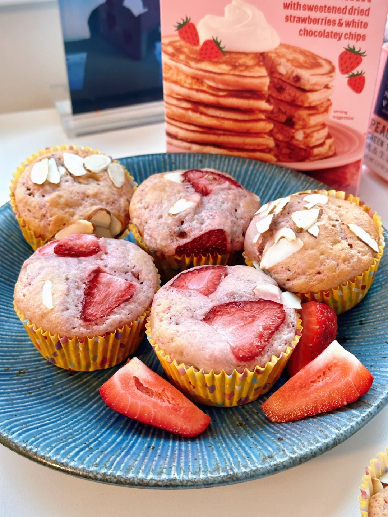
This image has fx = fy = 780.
The muffin at column 223, row 332 is how far from the camera? I'd estimate 34.8 cm.
Need depth of the sliced almond at column 280, row 252 from the camera. Around 38.3 cm.
Need depth of the sliced strawberry at column 320, row 386 from the camera. Looks like 33.7 cm.
